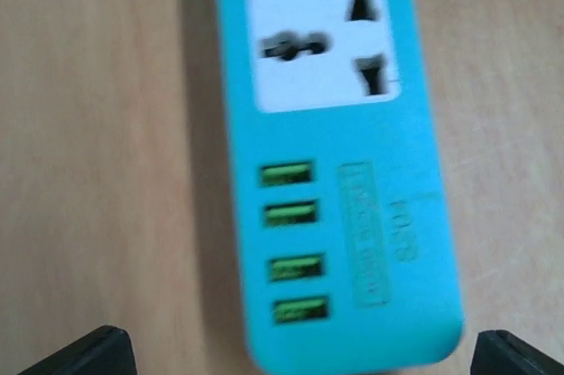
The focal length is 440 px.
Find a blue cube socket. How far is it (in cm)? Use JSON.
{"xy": [345, 249], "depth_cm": 10.1}
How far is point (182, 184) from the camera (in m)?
0.132
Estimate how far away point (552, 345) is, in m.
0.126
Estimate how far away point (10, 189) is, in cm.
13.2
